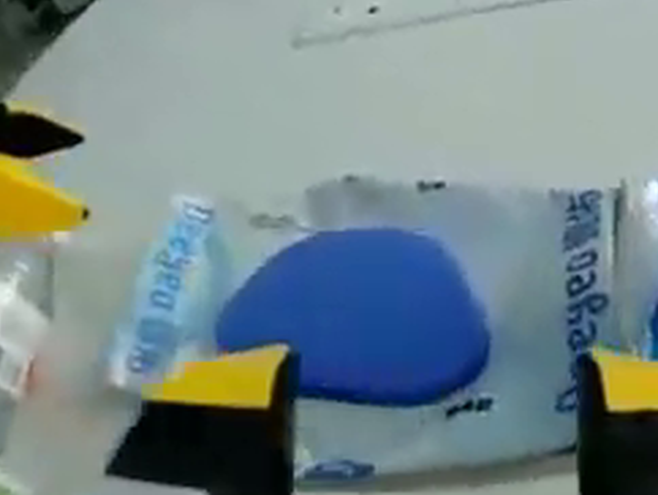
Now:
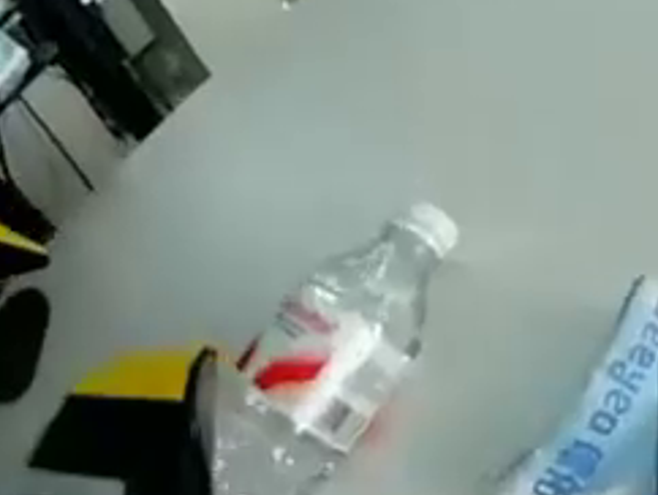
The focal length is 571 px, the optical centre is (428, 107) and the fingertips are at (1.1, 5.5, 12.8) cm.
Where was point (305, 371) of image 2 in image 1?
out of view
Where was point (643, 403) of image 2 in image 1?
[195, 279]
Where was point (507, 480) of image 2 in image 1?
[107, 364]
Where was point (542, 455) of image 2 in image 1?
[124, 336]
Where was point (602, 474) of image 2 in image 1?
[175, 338]
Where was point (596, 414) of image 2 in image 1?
[153, 293]
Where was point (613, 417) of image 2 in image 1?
[169, 293]
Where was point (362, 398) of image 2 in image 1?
[13, 343]
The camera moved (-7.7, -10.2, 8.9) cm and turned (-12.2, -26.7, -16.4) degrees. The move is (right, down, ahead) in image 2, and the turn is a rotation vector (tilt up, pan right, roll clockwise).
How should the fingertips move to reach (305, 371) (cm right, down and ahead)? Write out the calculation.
In image 1: out of view, so can't triangulate
Depth by eye ≈ 19.7 cm
Right of the camera ≈ -4.7 cm
Down from the camera ≈ 10.0 cm
From the fingertips = (right, down, depth) - fingertips = (-4.7, 10.0, 19.7) - (1.1, 5.5, 12.8) = (-5.8, 4.5, 6.9) cm
Would closing now pinch that exact spot? no
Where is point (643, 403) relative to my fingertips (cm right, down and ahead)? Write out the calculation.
In image 1: (195, 279)
Lens distortion: too large to triangulate
Depth by eye ≈ 17.9 cm
Right of the camera ≈ 7.9 cm
Down from the camera ≈ 10.9 cm
From the fingertips = (right, down, depth) - fingertips = (7.9, 10.9, 17.9) - (1.1, 5.5, 12.8) = (6.8, 5.4, 5.1) cm
Would closing now pinch that exact spot? no
